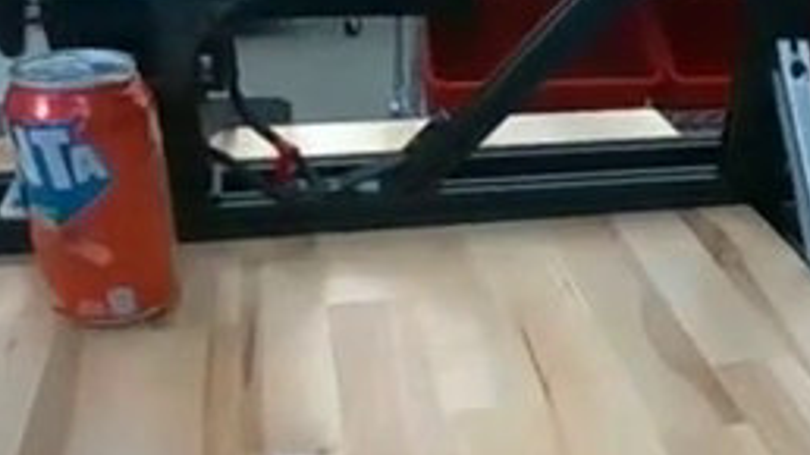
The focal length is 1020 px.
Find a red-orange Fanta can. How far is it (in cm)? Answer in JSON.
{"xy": [76, 105], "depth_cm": 44.6}
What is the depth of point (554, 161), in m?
0.66
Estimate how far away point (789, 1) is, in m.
0.59
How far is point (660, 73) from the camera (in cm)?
230.7
